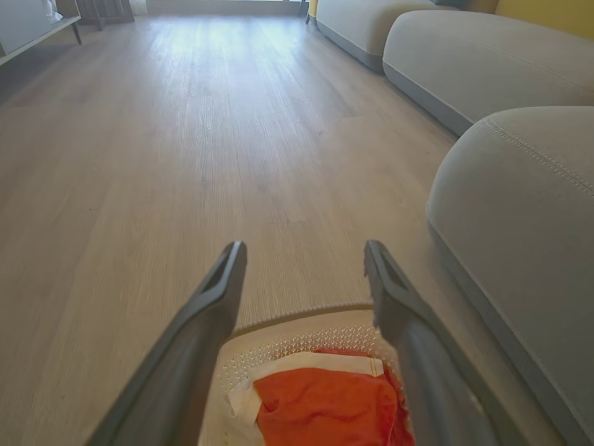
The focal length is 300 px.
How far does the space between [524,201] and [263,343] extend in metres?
0.415

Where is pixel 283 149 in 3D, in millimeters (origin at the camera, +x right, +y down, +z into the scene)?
(-46, -249, 1029)

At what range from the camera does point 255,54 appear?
1.818m

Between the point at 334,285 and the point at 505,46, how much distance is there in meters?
0.910

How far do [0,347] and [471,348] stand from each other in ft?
2.743

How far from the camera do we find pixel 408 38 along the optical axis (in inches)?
49.29

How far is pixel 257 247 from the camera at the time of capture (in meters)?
0.708

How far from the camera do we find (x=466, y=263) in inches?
20.77

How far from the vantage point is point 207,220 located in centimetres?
76.8

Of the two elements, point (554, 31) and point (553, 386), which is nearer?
point (553, 386)

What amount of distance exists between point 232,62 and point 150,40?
0.737m

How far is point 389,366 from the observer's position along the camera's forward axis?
45.1 cm

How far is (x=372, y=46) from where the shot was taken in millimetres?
1527

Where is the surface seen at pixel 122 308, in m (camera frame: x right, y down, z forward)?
(-0.330, 0.162, 0.594)

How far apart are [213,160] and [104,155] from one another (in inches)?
13.53

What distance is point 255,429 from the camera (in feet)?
1.349

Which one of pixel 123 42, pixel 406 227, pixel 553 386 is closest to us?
pixel 553 386

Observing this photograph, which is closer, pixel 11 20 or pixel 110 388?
pixel 110 388

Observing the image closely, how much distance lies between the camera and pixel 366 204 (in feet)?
2.742

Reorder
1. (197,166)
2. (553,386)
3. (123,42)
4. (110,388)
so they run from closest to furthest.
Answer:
(553,386), (110,388), (197,166), (123,42)

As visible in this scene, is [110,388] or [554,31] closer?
[110,388]

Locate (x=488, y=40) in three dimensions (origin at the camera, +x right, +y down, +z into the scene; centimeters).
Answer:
(61.9, -59.2, 91.3)

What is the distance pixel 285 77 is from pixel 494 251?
1.396 metres
